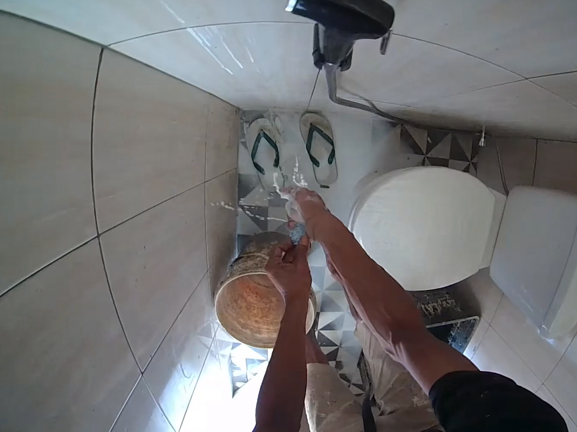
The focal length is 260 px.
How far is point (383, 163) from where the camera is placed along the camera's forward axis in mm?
970

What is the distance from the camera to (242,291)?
39.54 inches

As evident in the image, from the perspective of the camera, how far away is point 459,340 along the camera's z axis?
925 millimetres

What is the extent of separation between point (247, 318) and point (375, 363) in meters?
0.491

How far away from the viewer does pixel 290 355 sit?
39.8cm

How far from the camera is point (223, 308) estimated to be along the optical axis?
2.698 feet

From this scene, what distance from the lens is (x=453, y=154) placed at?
911 mm

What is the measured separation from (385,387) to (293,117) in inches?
35.37

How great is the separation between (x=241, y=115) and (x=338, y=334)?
1.099 m

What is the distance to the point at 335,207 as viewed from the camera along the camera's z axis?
41.12 inches

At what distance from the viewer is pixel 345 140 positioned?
37.06 inches

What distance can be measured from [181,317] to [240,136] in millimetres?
679

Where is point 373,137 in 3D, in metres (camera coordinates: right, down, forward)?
(0.326, -0.297, 0.935)

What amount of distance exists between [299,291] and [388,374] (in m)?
0.319

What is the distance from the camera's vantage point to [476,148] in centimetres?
92.1

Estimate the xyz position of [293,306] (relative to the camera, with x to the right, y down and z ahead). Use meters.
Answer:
(0.008, 0.156, 0.430)

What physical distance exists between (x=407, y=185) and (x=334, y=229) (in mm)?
254

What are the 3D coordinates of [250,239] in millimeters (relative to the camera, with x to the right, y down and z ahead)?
(-155, 95, 1059)
